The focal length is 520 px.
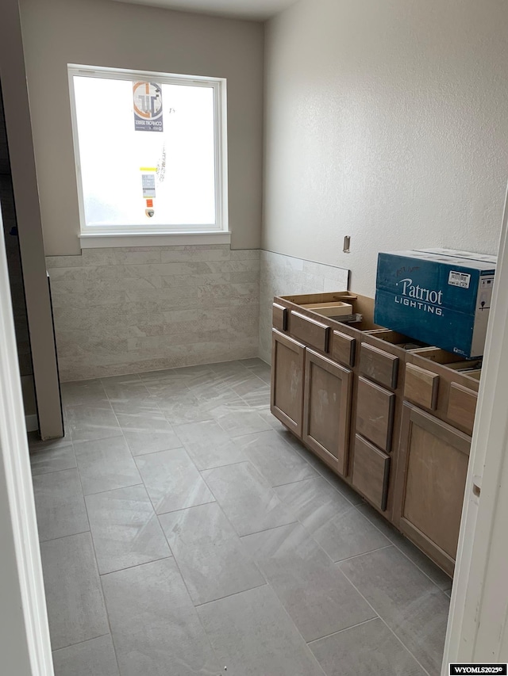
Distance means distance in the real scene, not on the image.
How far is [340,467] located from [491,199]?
1.45 m

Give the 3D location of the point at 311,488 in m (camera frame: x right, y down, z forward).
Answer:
(0.30, 0.80, 2.73)

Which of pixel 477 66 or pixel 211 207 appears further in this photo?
pixel 211 207

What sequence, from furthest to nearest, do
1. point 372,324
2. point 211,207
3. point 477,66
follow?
point 211,207 → point 372,324 → point 477,66

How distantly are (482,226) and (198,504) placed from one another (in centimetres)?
189

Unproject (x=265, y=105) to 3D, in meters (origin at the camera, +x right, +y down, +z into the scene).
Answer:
(0.10, -1.93, 4.29)

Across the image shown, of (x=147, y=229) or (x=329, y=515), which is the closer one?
(x=329, y=515)

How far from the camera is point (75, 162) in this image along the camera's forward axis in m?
3.93

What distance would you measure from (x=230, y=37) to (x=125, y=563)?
3.85 meters

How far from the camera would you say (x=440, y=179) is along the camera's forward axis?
99.6 inches

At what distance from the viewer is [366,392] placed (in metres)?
2.40

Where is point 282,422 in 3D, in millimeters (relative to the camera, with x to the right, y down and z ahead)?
(181, 530, 3225)

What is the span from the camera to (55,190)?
3887 mm

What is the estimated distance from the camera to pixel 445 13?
2385 millimetres

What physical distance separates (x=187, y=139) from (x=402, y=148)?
213 cm

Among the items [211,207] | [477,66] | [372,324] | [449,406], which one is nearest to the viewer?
[449,406]

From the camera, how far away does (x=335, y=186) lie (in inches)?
135

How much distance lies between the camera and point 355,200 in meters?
3.22

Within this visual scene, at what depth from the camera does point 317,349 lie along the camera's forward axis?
2.78 meters

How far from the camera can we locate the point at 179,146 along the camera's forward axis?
4285 millimetres

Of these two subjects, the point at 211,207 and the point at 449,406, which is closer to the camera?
the point at 449,406

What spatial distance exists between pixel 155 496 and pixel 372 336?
1.36m

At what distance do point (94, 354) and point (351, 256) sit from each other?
2.26 m
